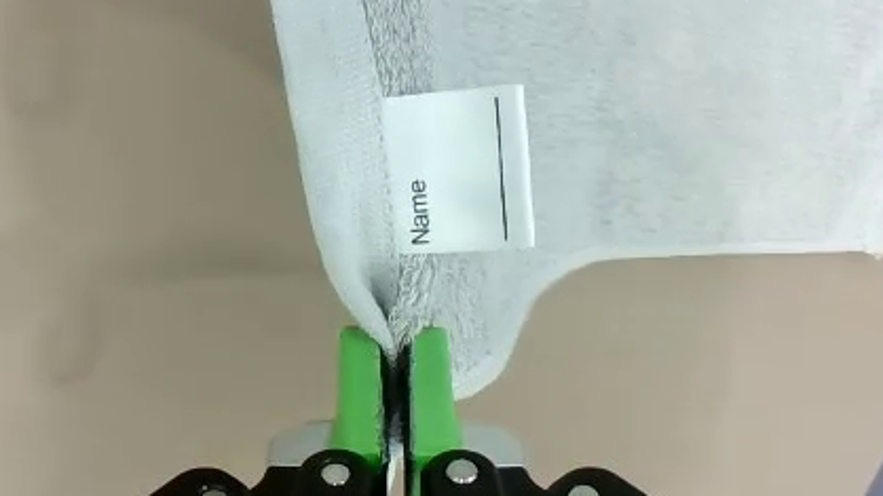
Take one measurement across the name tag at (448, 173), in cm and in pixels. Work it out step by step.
Actual size ~ 2.5 cm
Edge pixels: (389, 179), (530, 165)
Size in pixels = sqrt((530 - 389)**2 + (179 - 165)**2) = 142 px
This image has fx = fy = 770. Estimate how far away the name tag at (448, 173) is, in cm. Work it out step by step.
Depth = focal length * actual size / size in pixels = 770 * 2.5 / 142 = 13.6 cm
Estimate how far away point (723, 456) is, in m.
0.347
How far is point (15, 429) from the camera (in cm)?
25.8
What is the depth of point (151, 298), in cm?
24.8
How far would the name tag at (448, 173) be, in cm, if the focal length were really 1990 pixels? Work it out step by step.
Depth = focal length * actual size / size in pixels = 1990 * 2.5 / 142 = 35.0 cm
